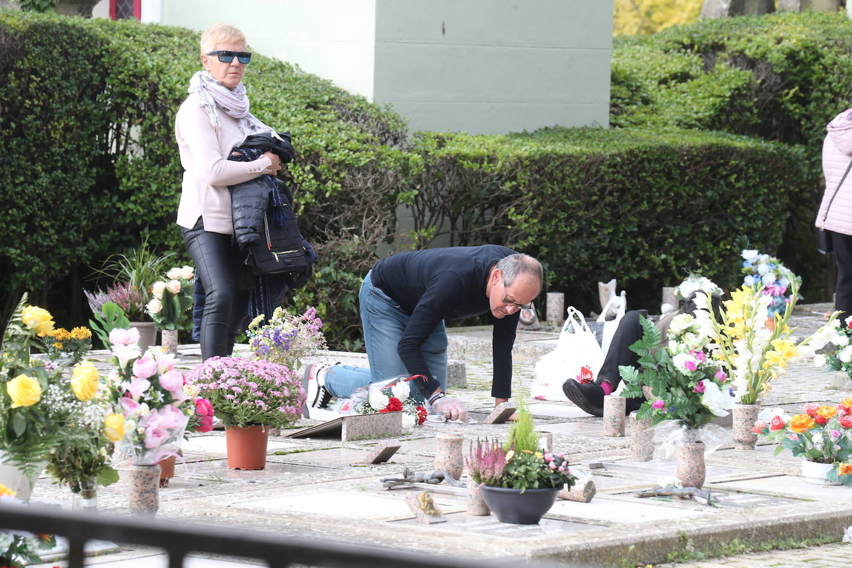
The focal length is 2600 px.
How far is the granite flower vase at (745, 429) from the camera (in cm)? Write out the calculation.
Edge pixels: (746, 404), (745, 450)
Physical size ≈ 22.7 cm
Size in pixels = √((746 − 745)² + (450 − 404)²) = 46 px
Distance from the camera = focal length × physical size ÷ size in pixels = 2600 × 22.7 ÷ 46 = 1283.0 cm
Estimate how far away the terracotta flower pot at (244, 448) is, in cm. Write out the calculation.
Edge pixels: (249, 426), (249, 470)
Physical size ≈ 18.7 cm
Size in pixels = 470 − 426 = 44 px
Distance from the camera = focal length × physical size ÷ size in pixels = 2600 × 18.7 ÷ 44 = 1105.0 cm
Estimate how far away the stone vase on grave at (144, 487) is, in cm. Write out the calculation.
Edge pixels: (144, 465), (143, 516)
Physical size ≈ 16.7 cm
Size in pixels = √((144 − 143)² + (516 − 465)²) = 51 px
Distance from the camera = focal length × physical size ÷ size in pixels = 2600 × 16.7 ÷ 51 = 851.4 cm
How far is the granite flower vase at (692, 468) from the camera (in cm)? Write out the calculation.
Edge pixels: (691, 442), (690, 486)
Physical size ≈ 17.6 cm
Size in pixels = √((691 − 690)² + (486 − 442)²) = 44 px
Distance from the camera = focal length × physical size ÷ size in pixels = 2600 × 17.6 ÷ 44 = 1040.0 cm
